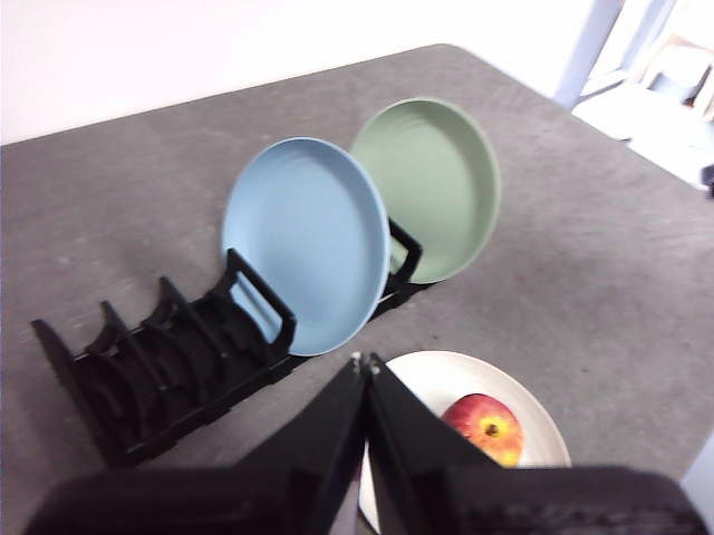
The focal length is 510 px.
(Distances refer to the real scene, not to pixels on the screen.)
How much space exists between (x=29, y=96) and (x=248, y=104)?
0.987ft

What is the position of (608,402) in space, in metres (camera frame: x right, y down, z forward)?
(0.256, 0.142, 0.538)

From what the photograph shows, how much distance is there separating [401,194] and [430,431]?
50.5cm

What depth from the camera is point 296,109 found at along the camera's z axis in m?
0.836

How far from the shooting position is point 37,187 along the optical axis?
0.616 m

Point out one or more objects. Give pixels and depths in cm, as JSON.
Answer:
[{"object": "plate", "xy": [446, 385], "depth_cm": 50.7}]

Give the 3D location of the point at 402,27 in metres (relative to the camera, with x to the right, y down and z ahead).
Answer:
(0.074, -0.491, 1.034)

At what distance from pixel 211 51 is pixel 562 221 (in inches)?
23.26

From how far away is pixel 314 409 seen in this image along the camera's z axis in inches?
3.88

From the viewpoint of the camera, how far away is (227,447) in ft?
1.442

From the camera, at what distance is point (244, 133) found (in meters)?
0.767

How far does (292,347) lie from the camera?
19.03 inches

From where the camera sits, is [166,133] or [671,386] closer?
[671,386]

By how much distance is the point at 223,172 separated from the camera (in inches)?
27.41

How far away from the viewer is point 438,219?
1.823ft

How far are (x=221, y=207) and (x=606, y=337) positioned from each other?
0.497 meters

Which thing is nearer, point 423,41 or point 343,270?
point 343,270

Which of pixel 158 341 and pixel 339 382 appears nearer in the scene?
pixel 339 382
